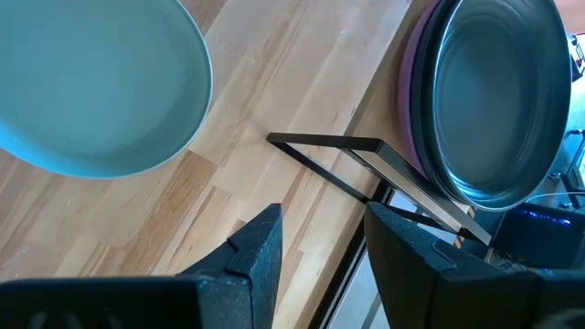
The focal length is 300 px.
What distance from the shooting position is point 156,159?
0.285 metres

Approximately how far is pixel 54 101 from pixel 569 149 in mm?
3953

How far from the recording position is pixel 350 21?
1.297 feet

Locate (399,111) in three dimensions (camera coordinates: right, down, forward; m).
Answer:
(0.081, -0.043, 0.233)

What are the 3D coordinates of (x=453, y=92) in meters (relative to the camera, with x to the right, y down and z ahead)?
(0.129, -0.060, 0.243)

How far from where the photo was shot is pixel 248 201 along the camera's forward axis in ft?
1.172

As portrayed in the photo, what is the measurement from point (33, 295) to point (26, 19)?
301 mm

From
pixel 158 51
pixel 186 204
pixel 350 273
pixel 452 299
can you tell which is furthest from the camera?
pixel 350 273

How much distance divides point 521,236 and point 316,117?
112.24 inches

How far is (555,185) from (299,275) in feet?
11.719

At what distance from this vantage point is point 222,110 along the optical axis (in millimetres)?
325

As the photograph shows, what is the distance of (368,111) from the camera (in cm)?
23.9

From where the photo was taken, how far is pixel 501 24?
0.259 m

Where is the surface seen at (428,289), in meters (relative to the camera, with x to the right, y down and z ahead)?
(0.029, 0.027, 0.065)

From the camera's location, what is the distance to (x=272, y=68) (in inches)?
13.72

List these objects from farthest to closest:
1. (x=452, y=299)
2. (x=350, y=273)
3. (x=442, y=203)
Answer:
1. (x=350, y=273)
2. (x=442, y=203)
3. (x=452, y=299)

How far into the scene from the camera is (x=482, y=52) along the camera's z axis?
0.256m

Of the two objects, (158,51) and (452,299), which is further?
(158,51)

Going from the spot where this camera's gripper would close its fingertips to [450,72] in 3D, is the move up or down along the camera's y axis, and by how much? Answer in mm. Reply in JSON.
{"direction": "up", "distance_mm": 93}

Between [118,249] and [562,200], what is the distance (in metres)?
3.987

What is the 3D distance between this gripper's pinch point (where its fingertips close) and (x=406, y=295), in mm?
41

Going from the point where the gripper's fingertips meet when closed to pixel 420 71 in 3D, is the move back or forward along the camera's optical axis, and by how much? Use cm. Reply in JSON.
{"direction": "forward", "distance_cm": 10.1}

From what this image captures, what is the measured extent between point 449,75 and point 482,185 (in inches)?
4.02

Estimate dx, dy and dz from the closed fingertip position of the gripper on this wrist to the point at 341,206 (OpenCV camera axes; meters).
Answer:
(0.053, 0.041, 0.324)

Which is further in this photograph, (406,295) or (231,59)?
(231,59)

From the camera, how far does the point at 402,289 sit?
3.00 inches

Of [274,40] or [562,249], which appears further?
[562,249]
